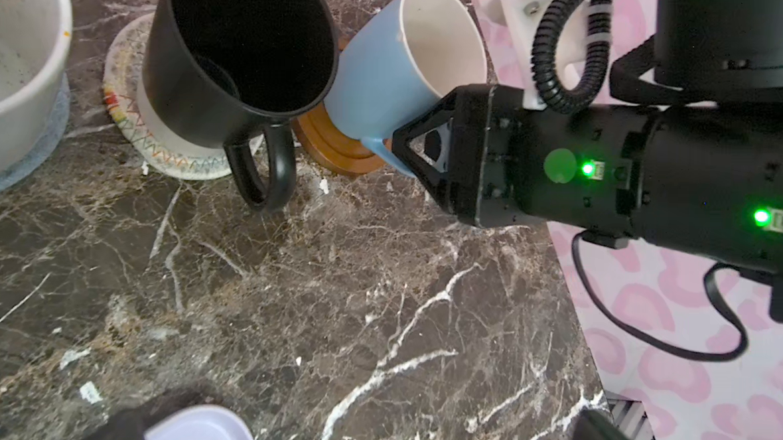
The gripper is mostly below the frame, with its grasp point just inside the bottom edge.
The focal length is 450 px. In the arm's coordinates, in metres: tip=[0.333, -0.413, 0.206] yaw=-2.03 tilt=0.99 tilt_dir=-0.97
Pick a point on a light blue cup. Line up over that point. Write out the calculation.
Light blue cup: pixel (394, 55)
Going straight down, the gripper lands at: (128, 390)
Offset right in the picture ≈ 0.093 m
Offset up in the picture ≈ 0.172 m
Picture right, in the arm's axes = (cos(yaw), sin(yaw)) = (cos(-2.03), sin(-2.03)) = (-0.443, -0.896)
Picture up, in the arm's axes = (-sin(yaw), cos(yaw)) = (0.896, -0.443)
Move = offset right * picture right + offset up * picture up = 0.093 * (-0.443, -0.896) + 0.172 * (0.896, -0.443) = (0.113, -0.160) m
New position = tip + move = (0.333, -0.413) + (0.113, -0.160) = (0.446, -0.573) m
Length of the move = sqrt(0.113^2 + (-0.160)^2) = 0.196 m
Lined up before moving (within 0.02 m)? 0.196 >= 0.02, so no
